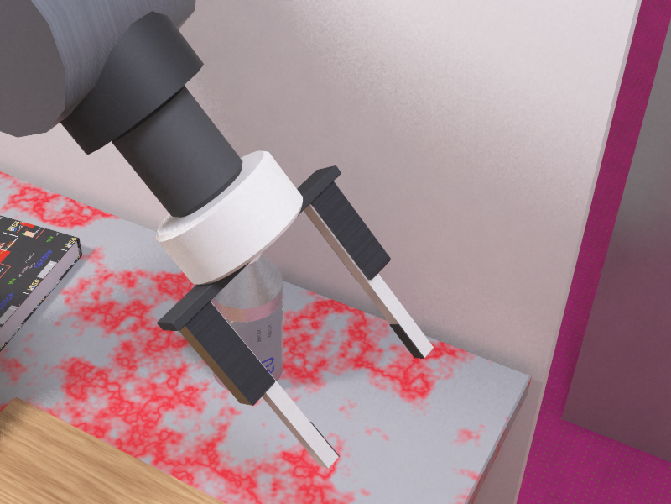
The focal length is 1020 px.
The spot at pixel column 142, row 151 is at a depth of 20.1 inches.
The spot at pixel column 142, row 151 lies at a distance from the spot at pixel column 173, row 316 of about 3.3 inches.
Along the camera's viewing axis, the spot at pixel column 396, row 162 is 34.0 inches out.
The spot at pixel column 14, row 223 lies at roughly 40.3 inches from the camera.
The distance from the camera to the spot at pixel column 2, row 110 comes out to 19.3 inches.
